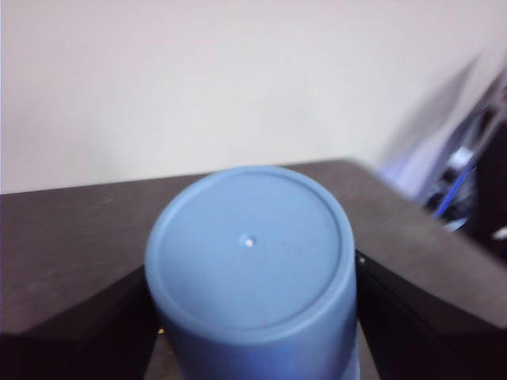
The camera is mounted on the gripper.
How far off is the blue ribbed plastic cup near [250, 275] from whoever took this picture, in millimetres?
88
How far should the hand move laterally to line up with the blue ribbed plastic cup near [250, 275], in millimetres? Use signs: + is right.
-2
